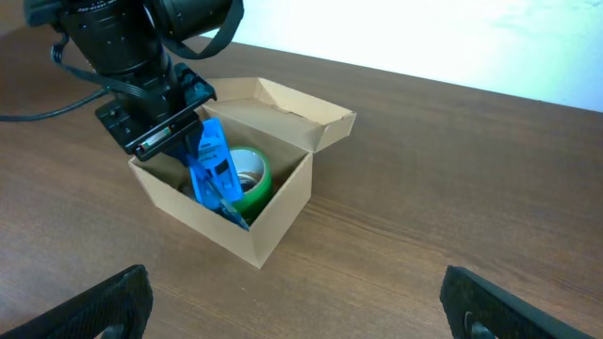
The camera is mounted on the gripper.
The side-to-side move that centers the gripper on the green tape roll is 7.0cm to the left.
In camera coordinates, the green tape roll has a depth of 42.8cm.
